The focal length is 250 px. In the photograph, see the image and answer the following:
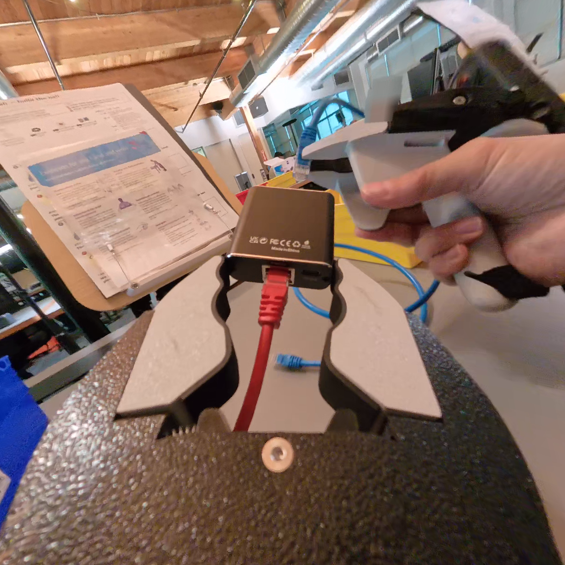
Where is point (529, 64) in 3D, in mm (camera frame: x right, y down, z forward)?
(166, -147, 171)

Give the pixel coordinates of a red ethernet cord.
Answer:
(272, 303)

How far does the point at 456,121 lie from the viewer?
0.144 meters

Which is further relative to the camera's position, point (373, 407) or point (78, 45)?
point (78, 45)

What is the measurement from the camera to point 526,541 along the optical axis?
0.140 ft

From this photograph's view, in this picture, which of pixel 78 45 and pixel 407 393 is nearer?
pixel 407 393

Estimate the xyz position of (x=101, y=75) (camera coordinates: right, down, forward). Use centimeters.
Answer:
(-304.3, -346.6, 419.7)

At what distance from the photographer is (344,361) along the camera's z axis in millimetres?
73

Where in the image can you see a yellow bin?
(369, 244)

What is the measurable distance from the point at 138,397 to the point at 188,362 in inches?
0.55

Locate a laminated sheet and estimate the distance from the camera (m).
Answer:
(109, 182), 0.457 m

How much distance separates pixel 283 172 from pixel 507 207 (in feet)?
8.510

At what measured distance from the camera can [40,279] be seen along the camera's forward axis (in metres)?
0.673

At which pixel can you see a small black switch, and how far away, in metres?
(285, 224), 0.132 metres

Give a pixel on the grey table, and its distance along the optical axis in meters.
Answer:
[487,381], 0.176 meters

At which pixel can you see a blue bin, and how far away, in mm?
[4,436], 263 mm

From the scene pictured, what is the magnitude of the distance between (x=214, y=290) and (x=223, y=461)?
6.2 centimetres

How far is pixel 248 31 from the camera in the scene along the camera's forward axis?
4183mm

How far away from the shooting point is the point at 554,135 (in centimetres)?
12.4

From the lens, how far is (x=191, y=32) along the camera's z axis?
373.9 cm

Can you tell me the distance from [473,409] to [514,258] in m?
0.131

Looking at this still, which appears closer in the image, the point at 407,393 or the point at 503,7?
the point at 407,393

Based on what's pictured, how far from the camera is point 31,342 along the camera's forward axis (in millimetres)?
1508
